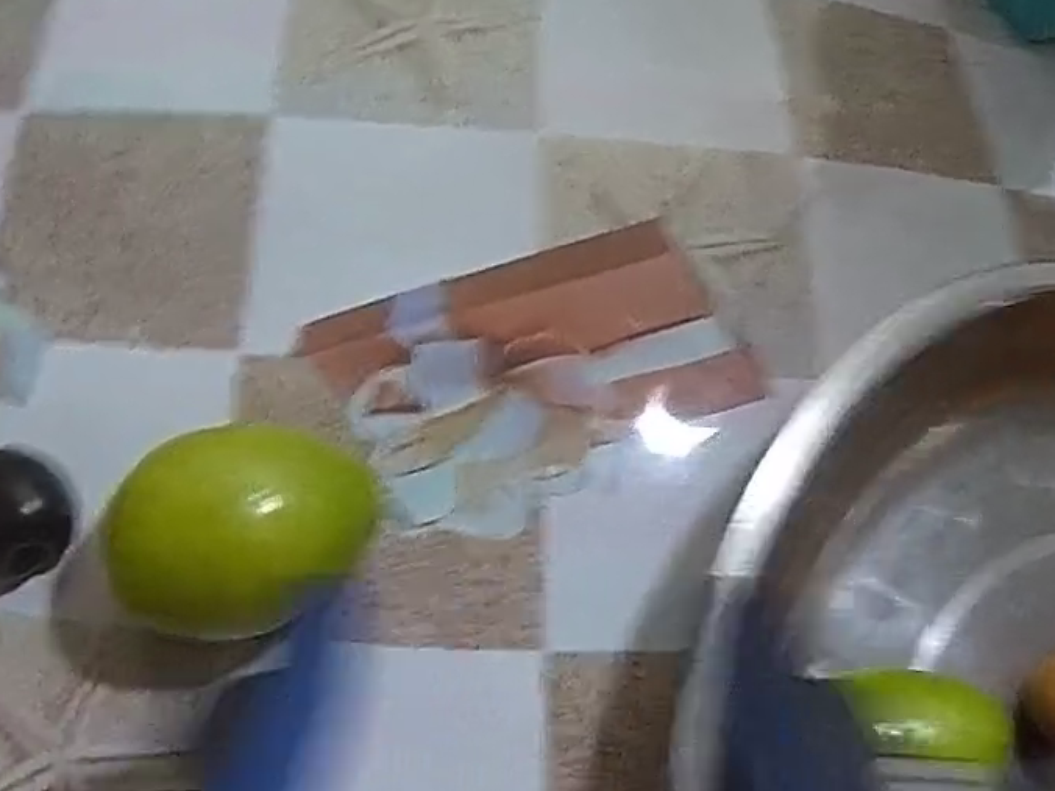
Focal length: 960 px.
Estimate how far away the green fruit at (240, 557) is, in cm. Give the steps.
Actual size: about 3.8 cm
Endpoints: (240, 425), (240, 637)
Size in the image = 637 - 425 = 212 px
Depth = focal length * actual size / size in the image = 960 * 3.8 / 212 = 17.2 cm
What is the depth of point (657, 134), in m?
0.24
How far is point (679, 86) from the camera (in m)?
0.25
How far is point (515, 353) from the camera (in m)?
0.21
